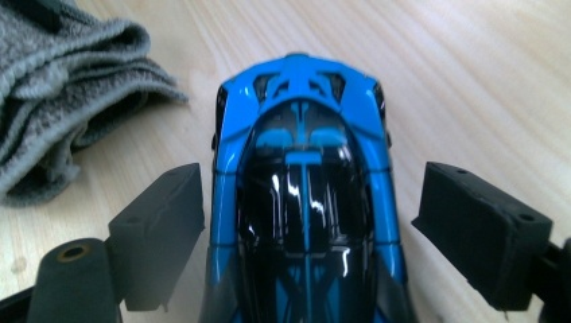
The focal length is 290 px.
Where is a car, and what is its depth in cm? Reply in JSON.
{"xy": [306, 264], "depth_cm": 8.4}
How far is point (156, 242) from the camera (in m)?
0.067
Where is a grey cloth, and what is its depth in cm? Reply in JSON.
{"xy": [80, 77], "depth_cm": 11.2}
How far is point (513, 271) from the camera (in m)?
0.063
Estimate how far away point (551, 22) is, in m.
0.157
